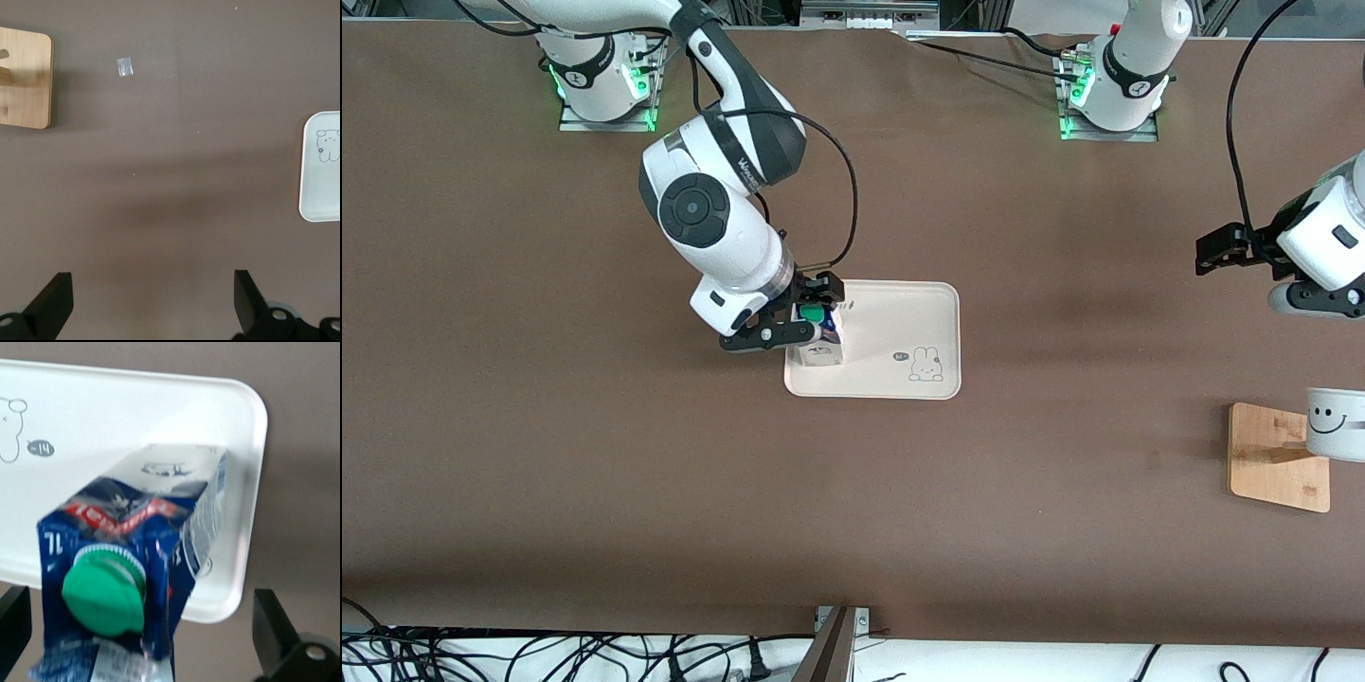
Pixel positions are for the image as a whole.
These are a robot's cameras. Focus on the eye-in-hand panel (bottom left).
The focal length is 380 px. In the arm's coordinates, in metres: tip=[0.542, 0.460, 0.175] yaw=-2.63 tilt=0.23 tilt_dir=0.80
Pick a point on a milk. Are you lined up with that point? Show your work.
Milk: at (139, 537)
Spot straight below the gripper: (145, 598)
Error right in the image: about 0.000 m
Error up in the image: about 0.031 m
Image right, in the arm's axes = (cos(yaw), sin(yaw)) = (cos(-2.63), sin(-2.63)) = (-0.872, -0.490)
Image up, in the arm's axes = (-sin(yaw), cos(yaw)) = (0.490, -0.872)
Move = error right * image right + error up * image up = 0.000 * (-0.872, -0.490) + 0.031 * (0.490, -0.872) = (0.015, -0.027) m
Target = tip + move = (0.542, 0.460) + (0.015, -0.027) = (0.557, 0.433) m
Distance to move = sqrt(0.015^2 + (-0.027)^2) = 0.031 m
Lined up (within 0.02 m)? 0.031 >= 0.02, so no
